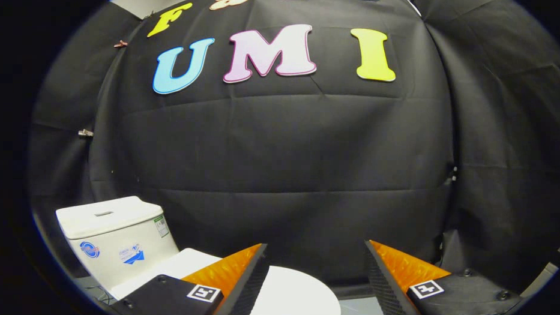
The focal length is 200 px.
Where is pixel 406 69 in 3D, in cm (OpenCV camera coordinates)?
(48.7, -42.0, 60.1)

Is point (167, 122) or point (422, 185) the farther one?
point (167, 122)

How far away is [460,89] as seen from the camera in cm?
49.9

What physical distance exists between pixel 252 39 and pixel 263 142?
1.678ft

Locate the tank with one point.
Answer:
(115, 233)

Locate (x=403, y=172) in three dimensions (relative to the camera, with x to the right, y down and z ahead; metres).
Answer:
(0.438, 0.060, 0.602)

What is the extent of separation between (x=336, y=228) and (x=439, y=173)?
0.478m

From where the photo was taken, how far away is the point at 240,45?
693 millimetres

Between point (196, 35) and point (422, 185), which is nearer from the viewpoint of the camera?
point (422, 185)

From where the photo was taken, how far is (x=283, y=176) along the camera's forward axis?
0.664 m

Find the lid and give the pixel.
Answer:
(292, 311)

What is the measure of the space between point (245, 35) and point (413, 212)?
1.086m

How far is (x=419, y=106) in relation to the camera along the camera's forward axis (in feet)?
1.946

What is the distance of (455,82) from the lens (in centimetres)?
51.3

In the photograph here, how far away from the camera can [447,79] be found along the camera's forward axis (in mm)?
557

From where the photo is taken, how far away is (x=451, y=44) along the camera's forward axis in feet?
1.537

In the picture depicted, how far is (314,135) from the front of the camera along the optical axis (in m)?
0.651

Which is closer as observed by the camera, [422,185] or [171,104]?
[422,185]

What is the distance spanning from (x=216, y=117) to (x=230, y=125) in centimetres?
6.7
